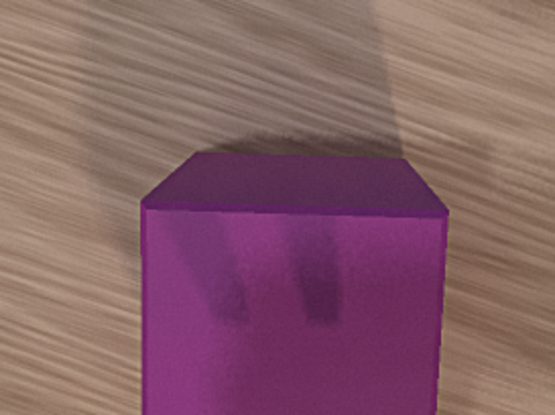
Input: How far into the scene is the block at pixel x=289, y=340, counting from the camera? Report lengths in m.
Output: Roughly 0.140m.
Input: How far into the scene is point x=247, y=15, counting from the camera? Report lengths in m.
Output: Roughly 0.198m.
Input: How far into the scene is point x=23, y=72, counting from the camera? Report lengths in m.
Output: Roughly 0.203m.
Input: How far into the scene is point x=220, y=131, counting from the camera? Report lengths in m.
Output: Roughly 0.204m.
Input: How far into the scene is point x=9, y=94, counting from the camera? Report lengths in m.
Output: Roughly 0.204m.
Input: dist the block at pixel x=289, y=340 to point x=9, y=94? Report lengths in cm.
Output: Roughly 10.6cm.
